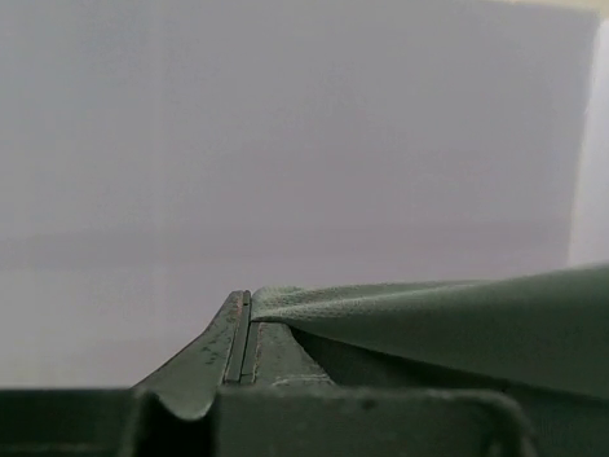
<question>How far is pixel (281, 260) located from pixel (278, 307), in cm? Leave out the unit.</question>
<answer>70.8</answer>
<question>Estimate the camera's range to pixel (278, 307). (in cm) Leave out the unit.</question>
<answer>13.0</answer>
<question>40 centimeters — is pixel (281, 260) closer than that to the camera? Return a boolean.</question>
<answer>false</answer>
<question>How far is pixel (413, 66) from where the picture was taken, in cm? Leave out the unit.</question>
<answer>86.6</answer>
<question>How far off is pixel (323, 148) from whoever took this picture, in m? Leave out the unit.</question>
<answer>0.832</answer>
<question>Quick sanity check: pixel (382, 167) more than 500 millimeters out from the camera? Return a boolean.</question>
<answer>true</answer>
